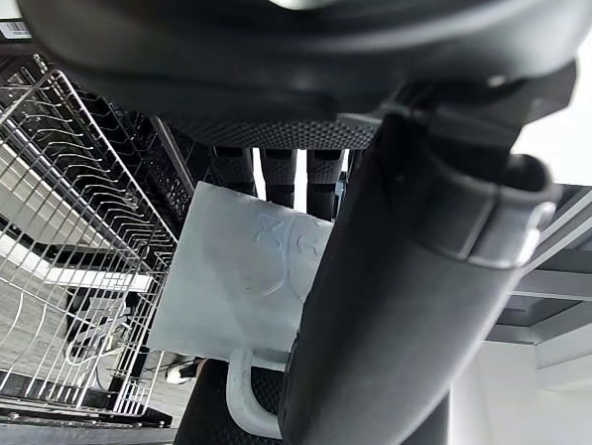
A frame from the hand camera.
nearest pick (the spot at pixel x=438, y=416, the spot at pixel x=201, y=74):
the spot at pixel x=201, y=74
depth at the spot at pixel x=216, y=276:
10.9cm
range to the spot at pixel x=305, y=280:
11.1cm
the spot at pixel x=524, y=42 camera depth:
3.9cm
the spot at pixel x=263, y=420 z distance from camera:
9.5cm
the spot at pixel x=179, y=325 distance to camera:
10.6cm
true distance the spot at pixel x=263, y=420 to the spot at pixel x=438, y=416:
5.7cm
